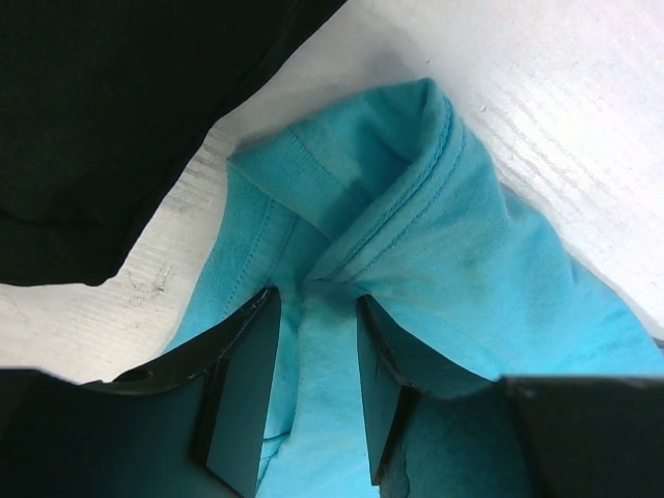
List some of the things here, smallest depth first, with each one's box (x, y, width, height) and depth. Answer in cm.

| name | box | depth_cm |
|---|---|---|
| black cloth | [0, 0, 345, 285] | 7.1 |
| turquoise cloth garment | [172, 80, 492, 418] | 12.6 |

